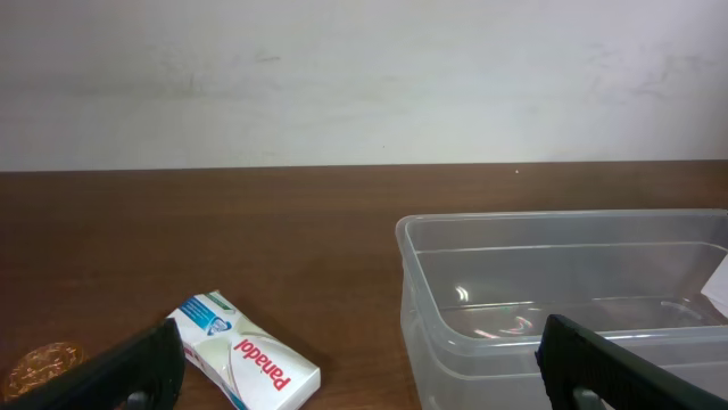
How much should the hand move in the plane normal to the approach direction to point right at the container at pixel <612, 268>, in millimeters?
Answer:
right: 233 millimeters; down: 132 millimeters
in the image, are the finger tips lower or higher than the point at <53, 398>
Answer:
higher
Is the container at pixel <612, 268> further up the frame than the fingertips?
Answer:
yes
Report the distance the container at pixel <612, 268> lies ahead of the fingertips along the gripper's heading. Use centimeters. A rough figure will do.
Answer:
21 centimeters
